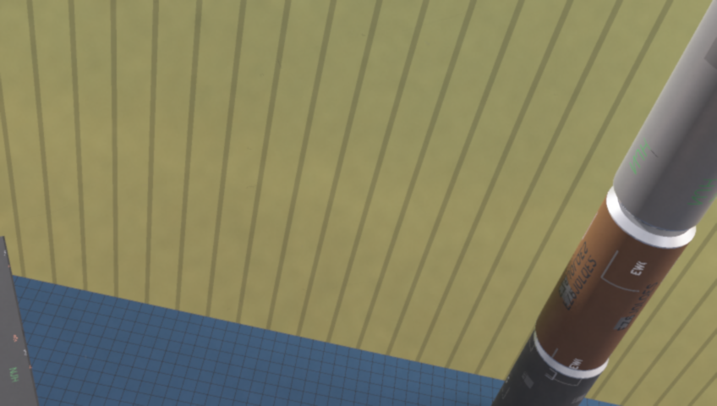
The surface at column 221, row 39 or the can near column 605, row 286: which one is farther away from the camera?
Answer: The surface at column 221, row 39
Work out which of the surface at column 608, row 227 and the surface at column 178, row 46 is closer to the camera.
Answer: The surface at column 608, row 227
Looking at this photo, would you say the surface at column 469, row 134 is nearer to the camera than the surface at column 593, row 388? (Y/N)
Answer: Y
